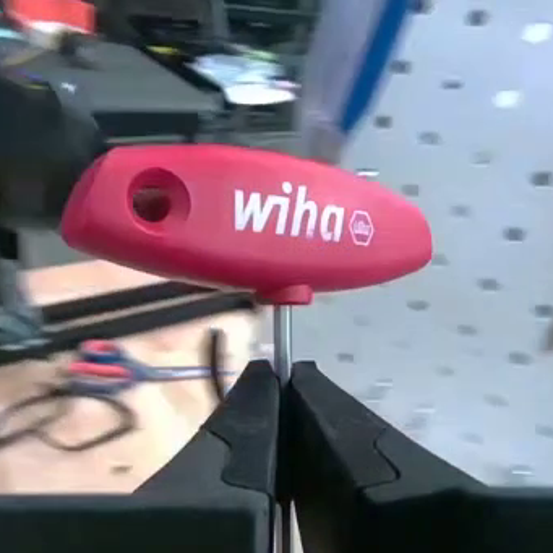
[request] Could you tell me the width of the red handle at x=261, y=221? Reply in plain English.
[reply] 24 mm wide.
[request] Which sits in front relative to the camera, the peg board at x=532, y=83 or the red handle at x=261, y=221? Reply in plain English.
[reply] Going with the red handle.
